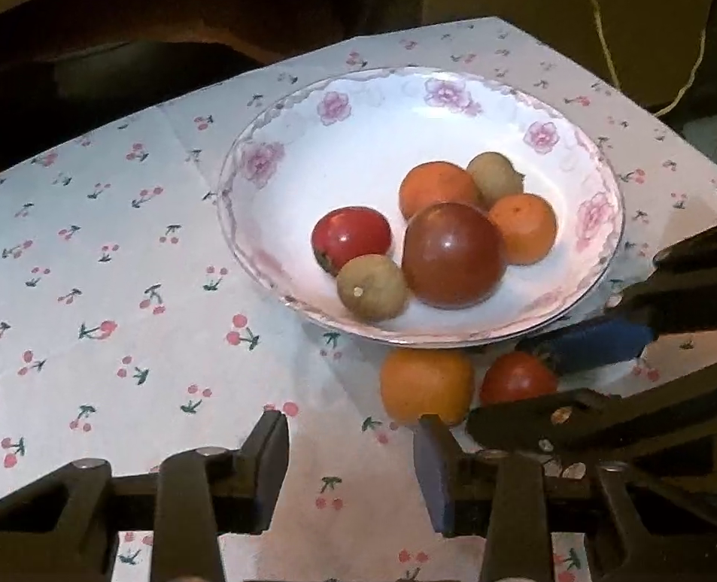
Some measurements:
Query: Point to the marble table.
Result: not visible
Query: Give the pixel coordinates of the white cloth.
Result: <45, 301>
